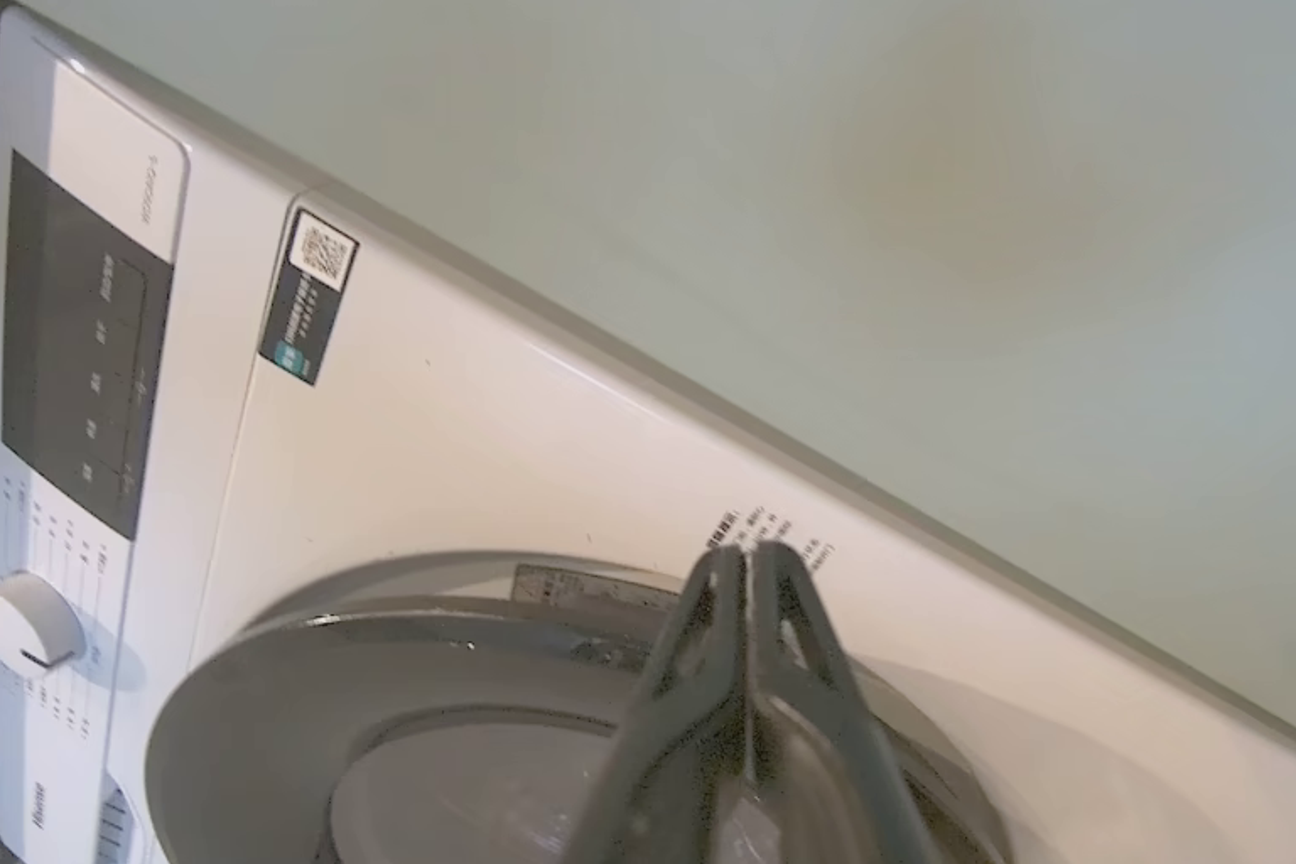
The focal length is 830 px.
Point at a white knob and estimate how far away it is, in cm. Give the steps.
Position in the image: (24, 626)
Endpoints: (5, 578), (50, 668)
Size in the image = √((50 - 5)² + (668 - 578)²) = 101 px
Real size ≈ 5.0 cm
Depth = focal length × real size / size in the image = 830 × 5.0 / 101 = 41.1 cm
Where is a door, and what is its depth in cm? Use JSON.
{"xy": [252, 734], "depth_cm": 40.5}
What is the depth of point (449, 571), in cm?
35.7
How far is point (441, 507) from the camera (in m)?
0.337
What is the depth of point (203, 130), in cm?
27.6
